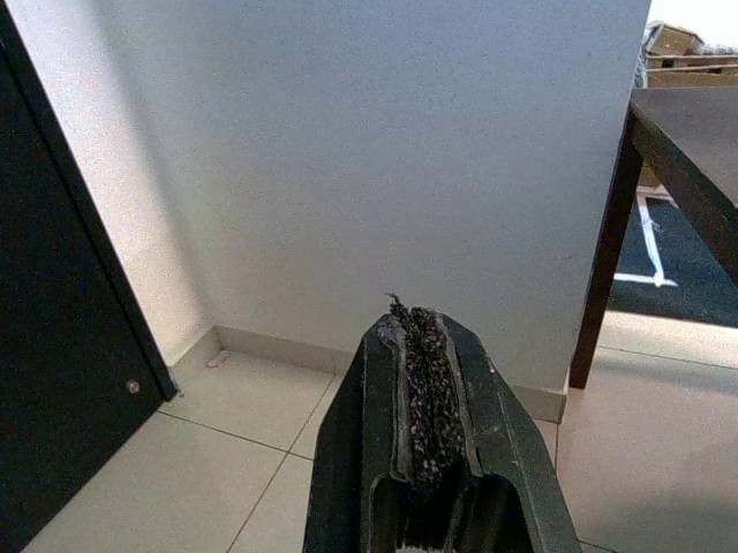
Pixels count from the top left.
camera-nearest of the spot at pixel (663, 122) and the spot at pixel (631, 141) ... spot at pixel (663, 122)
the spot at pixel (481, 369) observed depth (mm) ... 85
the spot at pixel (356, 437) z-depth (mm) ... 72
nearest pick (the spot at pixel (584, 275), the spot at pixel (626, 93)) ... spot at pixel (626, 93)
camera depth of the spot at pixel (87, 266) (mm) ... 931
